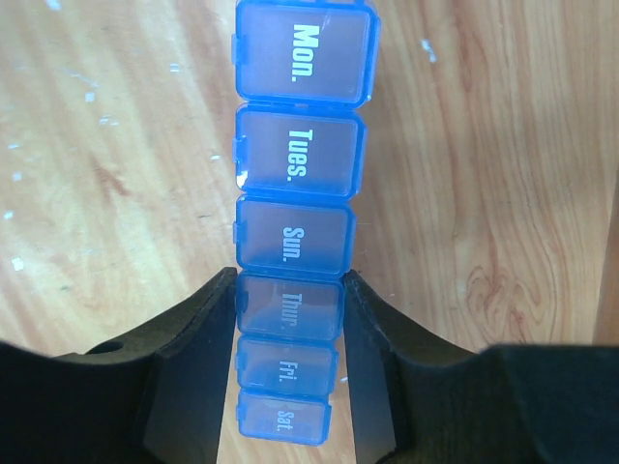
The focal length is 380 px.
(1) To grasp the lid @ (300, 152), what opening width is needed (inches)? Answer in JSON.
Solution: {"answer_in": 1.0}
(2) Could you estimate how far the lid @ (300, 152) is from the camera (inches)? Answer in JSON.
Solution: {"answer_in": 4.4}
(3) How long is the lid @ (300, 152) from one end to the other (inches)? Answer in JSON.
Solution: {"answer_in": 1.5}
